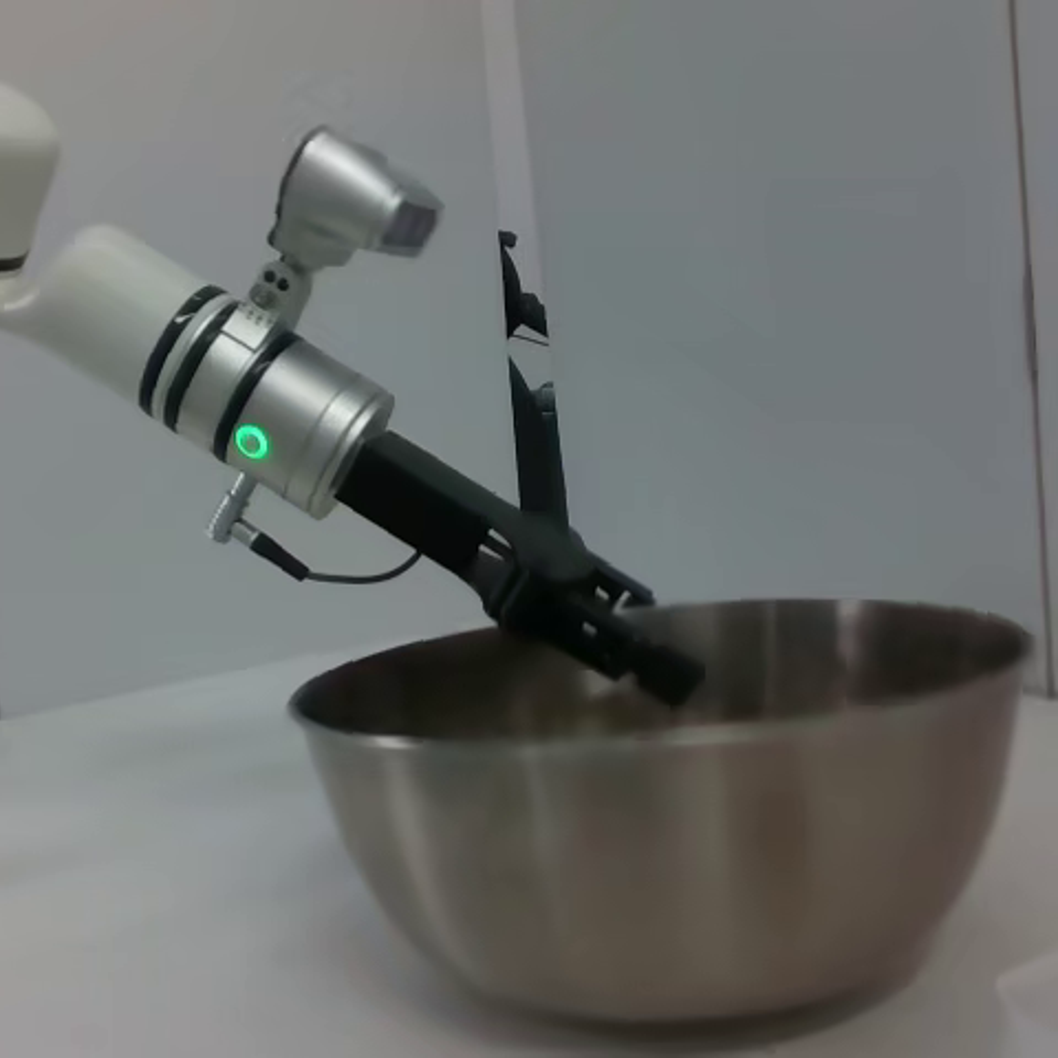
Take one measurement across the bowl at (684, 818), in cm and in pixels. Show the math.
Physical size ≈ 19.2 cm
Edges: (346, 844), (1004, 782)
Apparent size = √((1004 - 346)² + (844 - 782)²) = 661 px
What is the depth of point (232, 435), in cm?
51.8
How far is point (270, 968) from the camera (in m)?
0.489
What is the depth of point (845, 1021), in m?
0.400
